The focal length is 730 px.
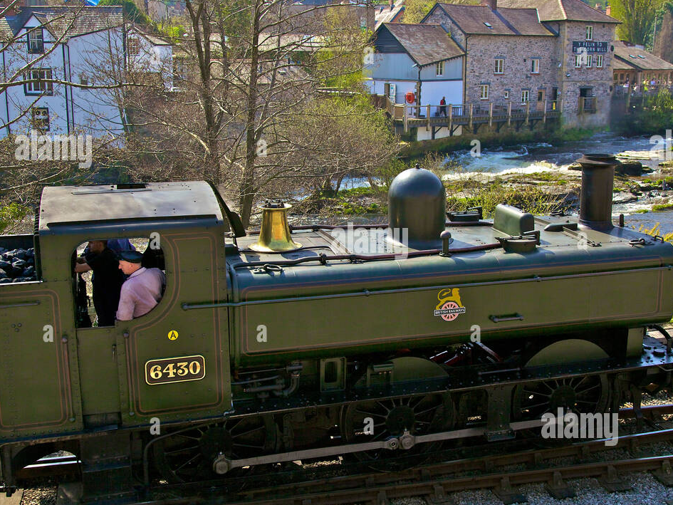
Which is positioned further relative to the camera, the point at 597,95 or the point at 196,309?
the point at 597,95

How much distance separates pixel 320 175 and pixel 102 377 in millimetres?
12813

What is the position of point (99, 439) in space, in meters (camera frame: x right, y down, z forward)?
(-2.22, 1.76, 6.92)

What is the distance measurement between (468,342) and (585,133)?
5503 centimetres

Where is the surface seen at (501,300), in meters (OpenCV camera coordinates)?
(1.82, 0.53, 7.95)

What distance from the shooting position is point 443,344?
7967mm

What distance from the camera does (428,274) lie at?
768 cm

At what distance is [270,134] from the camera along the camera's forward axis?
65.4 ft

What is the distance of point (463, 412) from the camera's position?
8358mm

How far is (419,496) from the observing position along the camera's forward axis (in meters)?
7.79

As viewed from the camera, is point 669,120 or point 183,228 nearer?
point 183,228

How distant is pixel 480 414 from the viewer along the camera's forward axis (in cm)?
855

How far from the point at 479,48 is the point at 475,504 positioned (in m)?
50.5

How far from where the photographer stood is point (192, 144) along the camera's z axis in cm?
1825

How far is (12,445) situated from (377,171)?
70.0 ft

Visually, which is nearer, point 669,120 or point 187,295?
point 187,295

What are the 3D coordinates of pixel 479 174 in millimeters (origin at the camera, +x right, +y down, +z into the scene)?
(7488, -4054, 38092)

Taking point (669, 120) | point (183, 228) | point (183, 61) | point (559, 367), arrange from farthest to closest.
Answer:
point (669, 120) → point (183, 61) → point (559, 367) → point (183, 228)

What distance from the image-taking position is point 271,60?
1851 cm

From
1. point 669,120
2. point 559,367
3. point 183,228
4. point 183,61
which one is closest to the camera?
point 183,228

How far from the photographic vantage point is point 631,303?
27.8ft

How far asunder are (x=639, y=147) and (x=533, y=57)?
11.1 metres

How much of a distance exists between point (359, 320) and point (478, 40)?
49.8 meters
